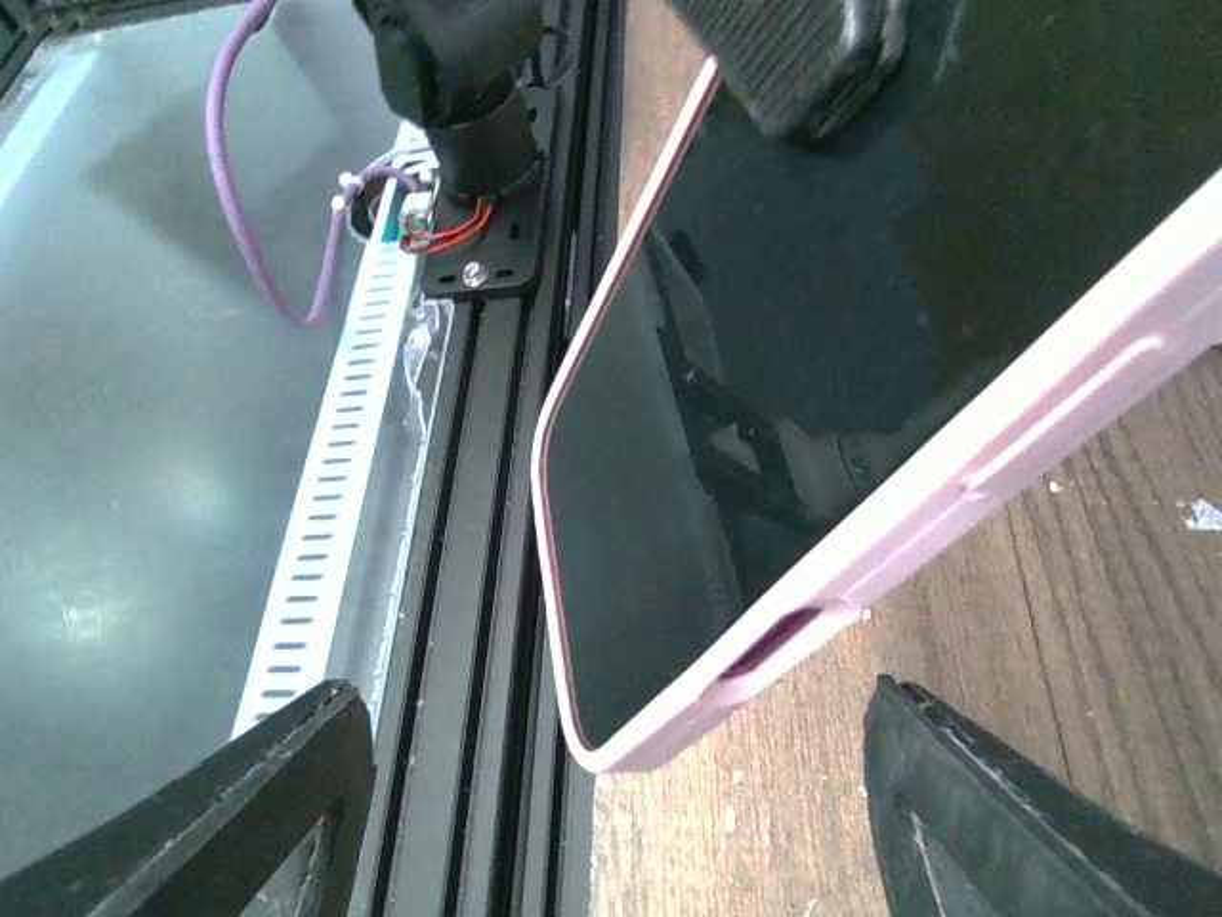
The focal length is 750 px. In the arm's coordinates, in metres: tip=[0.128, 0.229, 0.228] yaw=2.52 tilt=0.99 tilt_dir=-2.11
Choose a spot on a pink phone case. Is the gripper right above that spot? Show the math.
Pink phone case: pixel (898, 554)
Where the gripper would land: (629, 742)
Gap right in the picture ~ 0.031 m
Gap up in the picture ~ 0.009 m
Picture right, in the arm's axes = (cos(yaw), sin(yaw)) = (cos(2.52), sin(2.52)) = (-0.813, 0.582)
Picture up, in the arm's axes = (-sin(yaw), cos(yaw)) = (-0.582, -0.813)
Move = gap right * picture right + gap up * picture up = 0.031 * (-0.813, 0.582) + 0.009 * (-0.582, -0.813) = (-0.030, 0.011) m
New position = tip + move = (0.128, 0.229) + (-0.030, 0.011) = (0.098, 0.240) m
Distance to move = sqrt((-0.030)**2 + 0.011**2) = 0.032 m
Lined up (within 0.02 m)? 0.032 >= 0.02, so no
